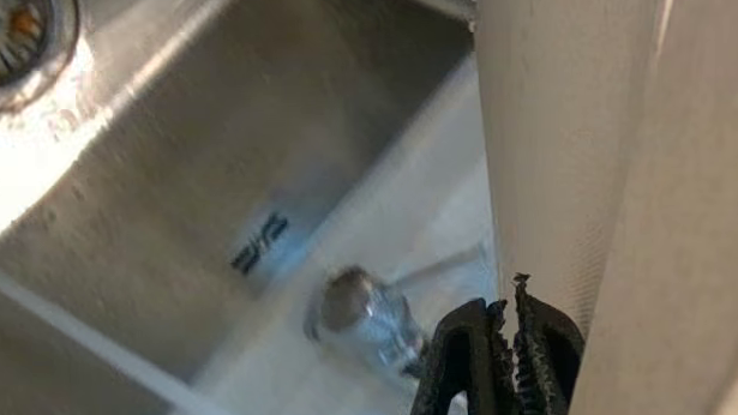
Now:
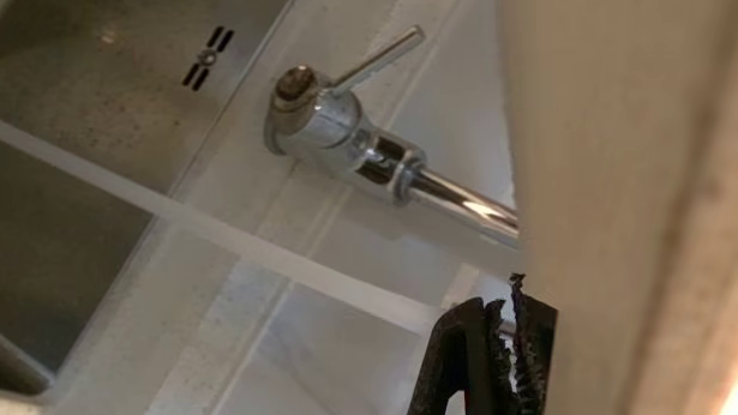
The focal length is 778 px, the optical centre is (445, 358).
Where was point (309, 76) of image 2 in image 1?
[361, 275]
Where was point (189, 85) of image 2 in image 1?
[237, 267]
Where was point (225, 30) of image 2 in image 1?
[279, 219]
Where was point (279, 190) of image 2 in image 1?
[308, 372]
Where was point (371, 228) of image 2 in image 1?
out of view
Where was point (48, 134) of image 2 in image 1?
[87, 300]
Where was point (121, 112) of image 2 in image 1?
[165, 286]
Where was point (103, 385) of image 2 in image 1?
out of view
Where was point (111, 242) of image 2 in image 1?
out of view
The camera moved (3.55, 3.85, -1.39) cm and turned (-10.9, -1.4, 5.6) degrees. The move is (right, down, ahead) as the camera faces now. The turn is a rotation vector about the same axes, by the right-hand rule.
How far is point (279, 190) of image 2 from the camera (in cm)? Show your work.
Match in image 1: (308, 372)
Lens distortion: small
Without the rotation = (308, 372) rotated by (10.9, 1.4, -5.6) degrees = (321, 236)
Parallax in y = 236 - 190 = 46 px
Pixels from centre = 236 - 358 = -122 px
Depth = (focal length · move down - pixels from centre · move ahead) / parallax = (778 · 3.85 - (-122) · (-1.39)) / 46 = (2995.3 - 169.58) / 46 = 2825.72 / 46 = 61.4 cm
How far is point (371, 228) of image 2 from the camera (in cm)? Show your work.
Match in image 1: out of view, so can't triangulate
Estimated depth ≈ 60.9 cm
